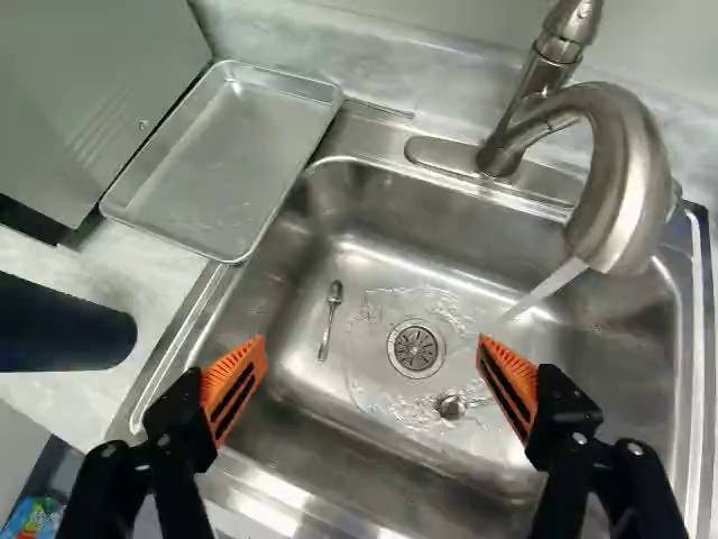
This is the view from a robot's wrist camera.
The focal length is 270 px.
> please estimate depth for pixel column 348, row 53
0.388 m
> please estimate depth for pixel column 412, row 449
0.469 m
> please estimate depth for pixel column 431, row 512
0.327 m
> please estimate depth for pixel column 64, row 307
0.240 m
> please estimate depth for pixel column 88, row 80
0.290 m
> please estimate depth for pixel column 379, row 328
0.539 m
